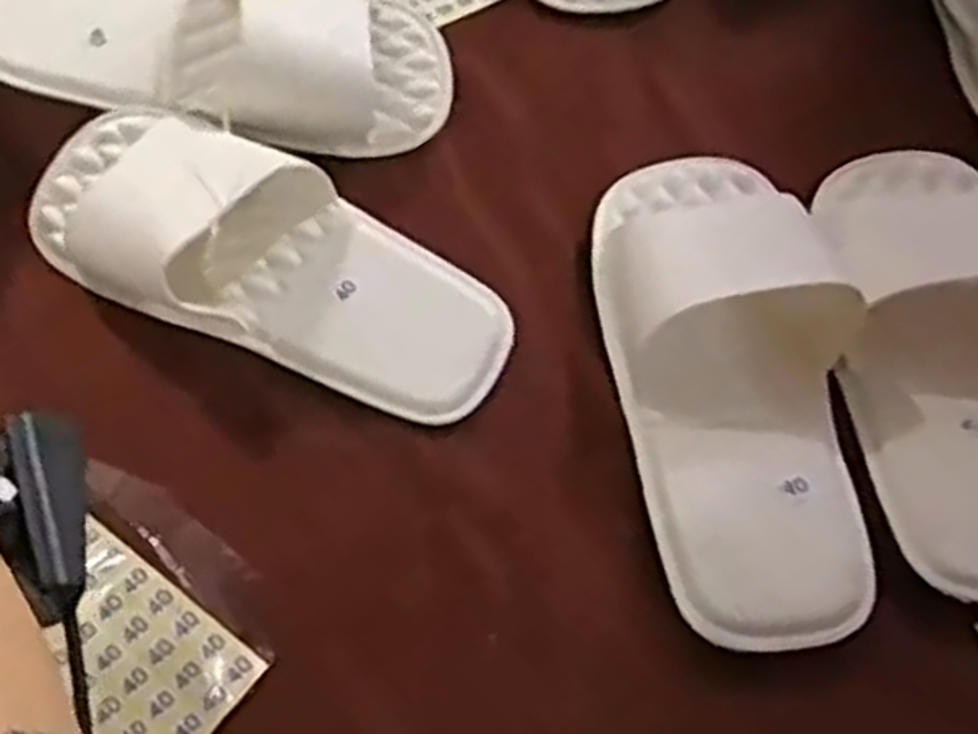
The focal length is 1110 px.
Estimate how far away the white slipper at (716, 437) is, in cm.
47.9
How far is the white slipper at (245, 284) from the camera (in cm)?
49.9
